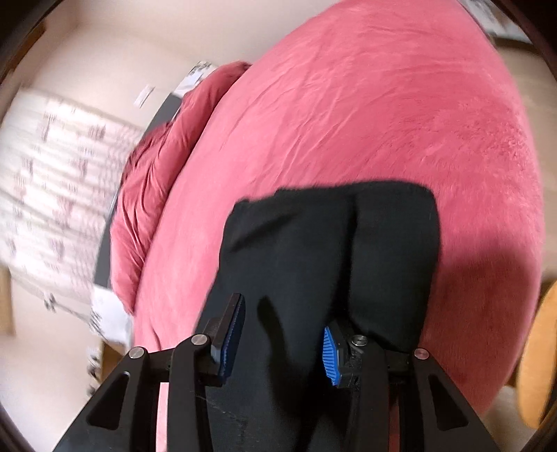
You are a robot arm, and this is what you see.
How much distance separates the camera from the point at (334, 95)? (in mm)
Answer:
It's about 197 millimetres away.
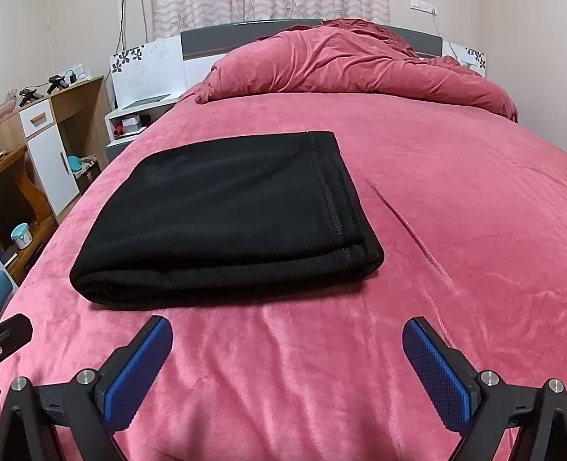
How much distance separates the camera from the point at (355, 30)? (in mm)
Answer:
It's about 1396 millimetres away.
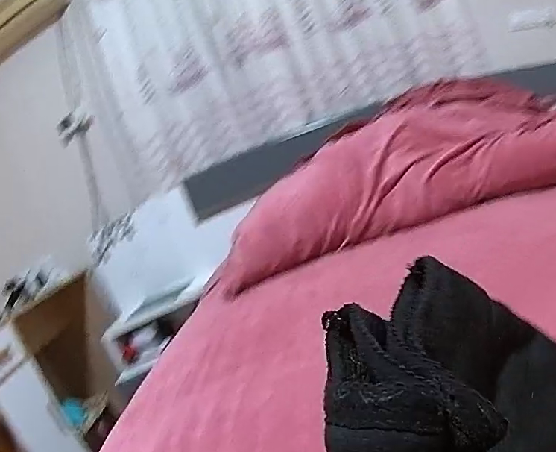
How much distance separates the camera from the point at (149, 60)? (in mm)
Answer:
It's about 2000 millimetres away.
